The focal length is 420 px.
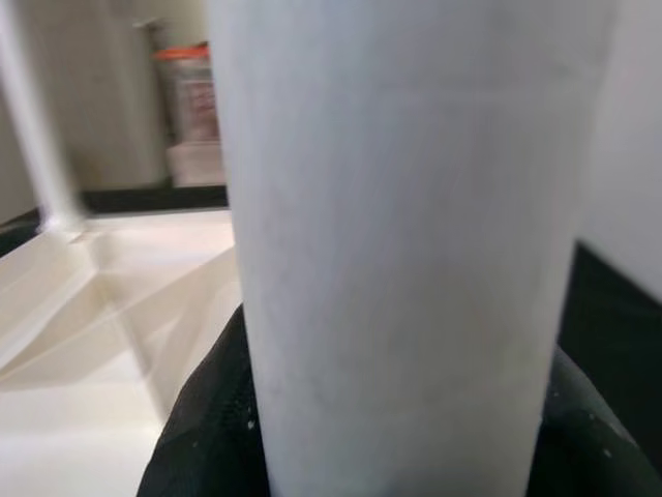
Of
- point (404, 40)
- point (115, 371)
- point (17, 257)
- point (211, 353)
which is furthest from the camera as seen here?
point (17, 257)

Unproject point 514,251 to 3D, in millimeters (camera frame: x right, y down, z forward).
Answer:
(23, 1, 53)

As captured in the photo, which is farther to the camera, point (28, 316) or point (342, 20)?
point (28, 316)

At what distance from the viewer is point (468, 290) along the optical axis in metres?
0.054

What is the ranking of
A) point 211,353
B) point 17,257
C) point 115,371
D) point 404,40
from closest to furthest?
point 404,40 < point 211,353 < point 115,371 < point 17,257

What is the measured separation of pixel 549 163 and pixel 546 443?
0.044m

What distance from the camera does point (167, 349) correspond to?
31.2 cm

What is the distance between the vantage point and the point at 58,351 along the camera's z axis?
312 millimetres

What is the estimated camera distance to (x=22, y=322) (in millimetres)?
345

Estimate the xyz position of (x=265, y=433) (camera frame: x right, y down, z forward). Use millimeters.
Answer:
(-10, 28, 62)

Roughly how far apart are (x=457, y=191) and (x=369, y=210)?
0.034ft

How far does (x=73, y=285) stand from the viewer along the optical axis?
1.301 ft

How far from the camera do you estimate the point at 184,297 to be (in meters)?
0.375

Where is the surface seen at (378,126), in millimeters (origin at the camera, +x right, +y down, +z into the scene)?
(5, -13, 47)

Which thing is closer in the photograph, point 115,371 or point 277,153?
point 277,153

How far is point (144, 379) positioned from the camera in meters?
0.285

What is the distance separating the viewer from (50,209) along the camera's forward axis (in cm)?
50.2

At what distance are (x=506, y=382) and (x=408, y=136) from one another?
0.127 ft

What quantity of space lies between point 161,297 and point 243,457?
0.348 meters

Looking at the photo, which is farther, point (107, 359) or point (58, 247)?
point (58, 247)

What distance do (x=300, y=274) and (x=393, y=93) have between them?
0.084 ft

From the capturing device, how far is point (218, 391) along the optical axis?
0.201 feet

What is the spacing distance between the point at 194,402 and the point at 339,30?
0.053m
